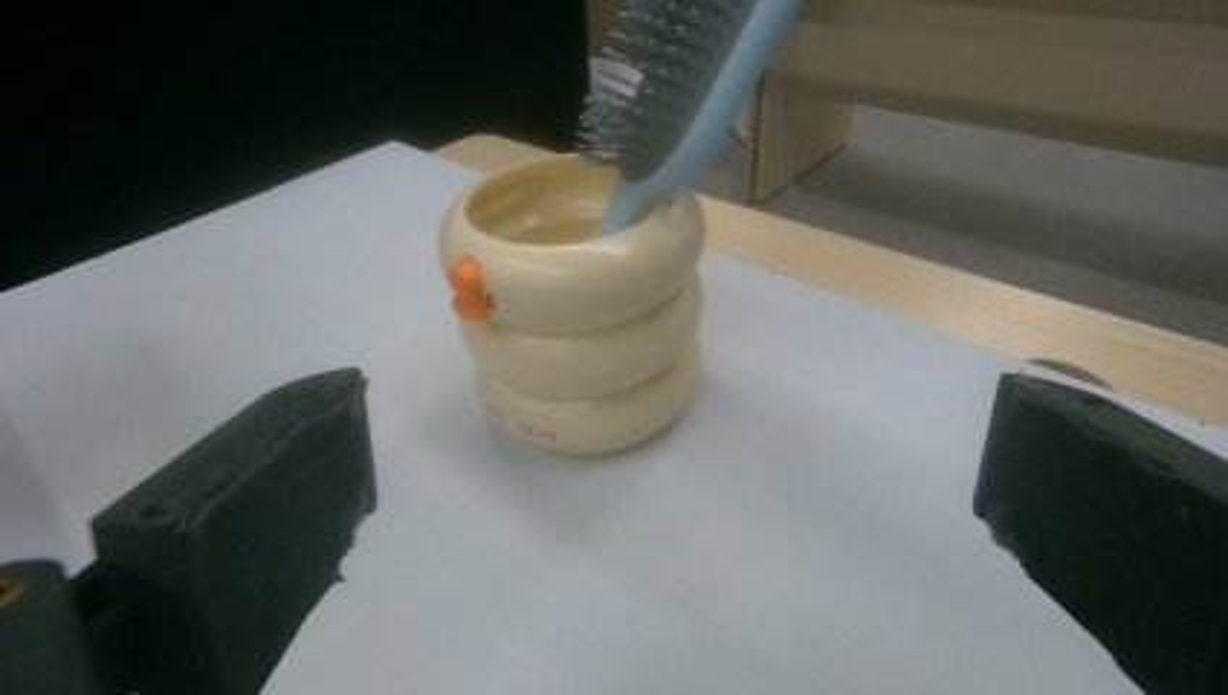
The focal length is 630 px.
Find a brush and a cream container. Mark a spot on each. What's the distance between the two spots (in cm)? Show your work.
Brush: pixel (679, 70), depth ≈ 20.2 cm
Cream container: pixel (577, 308), depth ≈ 21.7 cm
Difference in the image plane ≈ 8.3 cm
Depth difference = 21.7 − 20.2 = 1.5 cm
Distance = √(difference in the image plane² + depth difference²) = √(8.3² + 1.5²) = 8.4 cm
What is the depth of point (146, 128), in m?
1.038
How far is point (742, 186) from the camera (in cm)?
192.0
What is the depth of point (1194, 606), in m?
0.062
